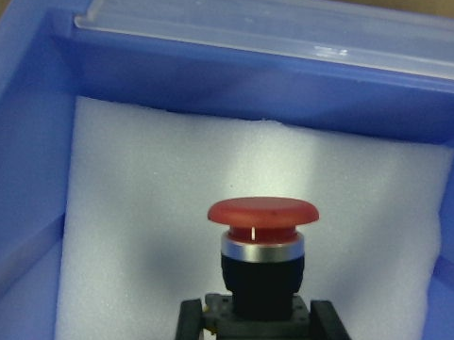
Input: Given the red button and the white foam, return the one closer to the camera.
Output: red button
Input: What would the red button measure tip to tip? Use cm. Leave out the unit.
Output: 3.8
